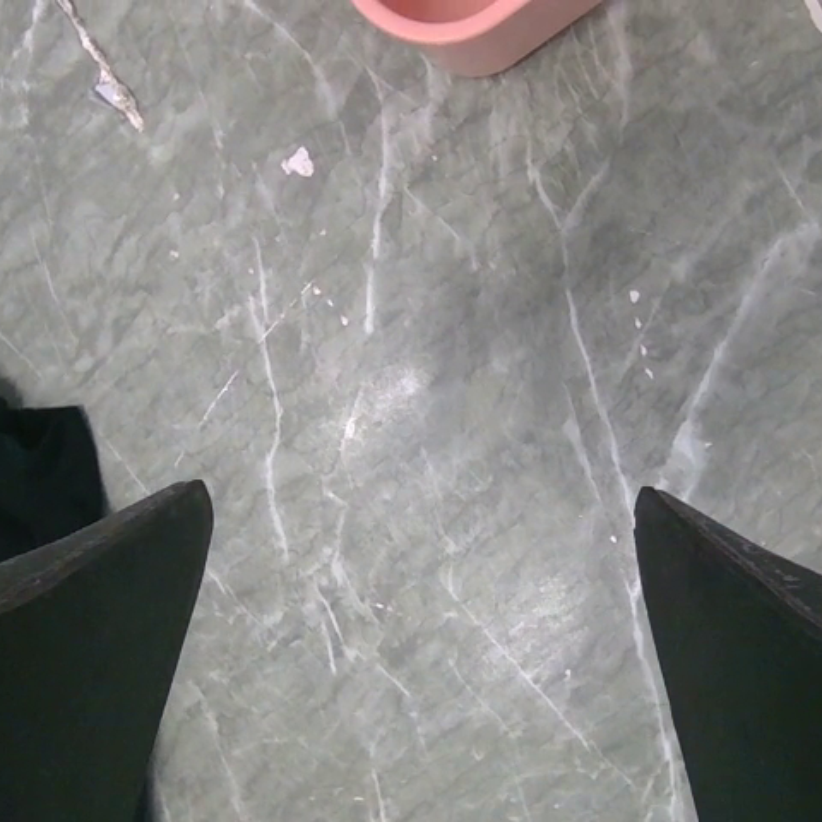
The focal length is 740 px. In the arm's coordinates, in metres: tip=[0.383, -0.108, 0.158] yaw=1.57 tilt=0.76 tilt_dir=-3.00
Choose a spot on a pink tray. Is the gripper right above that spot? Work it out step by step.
Pink tray: at (475, 35)
Where the gripper would land: (485, 409)
Error right in the image ≈ 0.004 m
Error up in the image ≈ 0.108 m
Image right, in the arm's axes = (cos(yaw), sin(yaw)) = (cos(1.57), sin(1.57)) = (0.001, 1.000)
Image up, in the arm's axes = (-sin(yaw), cos(yaw)) = (-1.000, 0.001)
Move = error right × image right + error up × image up = 0.004 × (0.001, 1.000) + 0.108 × (-1.000, 0.001) = (-0.108, 0.004) m
Target = tip + move = (0.383, -0.108) + (-0.108, 0.004) = (0.275, -0.104) m
Distance to move = √((-0.108)² + 0.004²) = 0.108 m
Lined up (within 0.02 m)? 0.108 ≥ 0.02, so no
